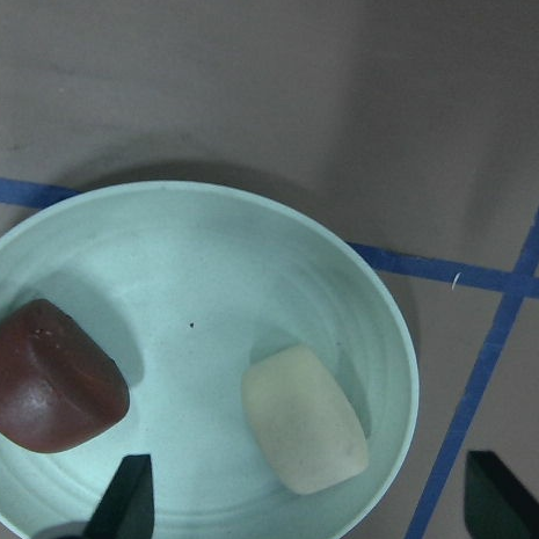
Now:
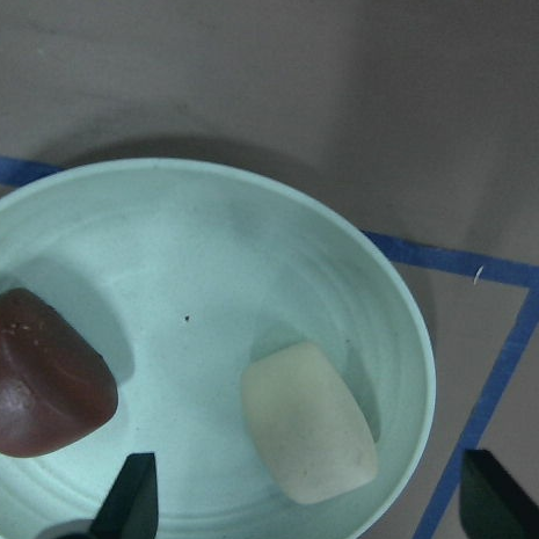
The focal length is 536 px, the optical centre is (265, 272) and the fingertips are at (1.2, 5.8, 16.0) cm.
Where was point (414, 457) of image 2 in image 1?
[402, 450]
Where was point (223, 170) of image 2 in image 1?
[222, 191]
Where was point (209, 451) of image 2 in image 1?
[213, 449]
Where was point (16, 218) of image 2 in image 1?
[39, 236]
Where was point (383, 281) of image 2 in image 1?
[367, 287]
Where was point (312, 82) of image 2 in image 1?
[305, 110]
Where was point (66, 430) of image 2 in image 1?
[84, 427]
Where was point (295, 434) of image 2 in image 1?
[291, 428]
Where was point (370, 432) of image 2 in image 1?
[361, 428]
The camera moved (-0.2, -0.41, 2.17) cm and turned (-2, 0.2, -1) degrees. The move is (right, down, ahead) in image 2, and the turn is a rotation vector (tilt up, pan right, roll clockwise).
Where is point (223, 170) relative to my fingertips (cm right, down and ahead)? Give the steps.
Same point in image 1: (222, 191)
Lens distortion: small
Corrected for the turn = (222, 191) rotated by (2, -0.2, 1) degrees = (221, 171)
Shift in x = 221 − 223 = -2 px, too small to triangulate
Estimated depth ≈ 16.6 cm
Right of the camera = (x − centre x) × depth ÷ focal length = (223 − 265) × 16.6 ÷ 536 = -1.3 cm
Down from the camera = (y − centre y) × depth ÷ focal length = (170 − 272) × 16.6 ÷ 536 = -3.2 cm
From the fingertips = (right, down, depth) − fingertips = (-1.3, -3.2, 16.6) − (1.2, 5.8, 16.0) = (-2.5, -9.0, 0.6) cm
Between the fingers? no
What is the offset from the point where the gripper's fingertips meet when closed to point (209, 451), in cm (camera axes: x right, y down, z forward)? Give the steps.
Same point in image 1: (213, 449)
Lens distortion: small
Corrected for the turn = (213, 449) rotated by (2, -0.2, 1) degrees = (209, 428)
Shift in y = 428 − 451 = -23 px
Pixels from centre = 428 − 272 = 156 px
Depth = (focal length × move down − pixels from centre × move ahead) ÷ shift = (536 × (-0.41) − 156 × 2.17) ÷ (-23) = (-219.76 − 338.52) ÷ (-23) = -558.28 ÷ (-23) = 24.3 cm
Right of the camera = (x − centre x) × depth ÷ focal length = (209 − 265) × 24.3 ÷ 536 = -2.5 cm
Down from the camera = (y − centre y) × depth ÷ focal length = (451 − 272) × 24.3 ÷ 536 = 8.1 cm
From the fingertips = (right, down, depth) − fingertips = (-2.5, 8.1, 24.3) − (1.2, 5.8, 16.0) = (-3.7, 2.3, 8.3) cm
Between the fingers? no
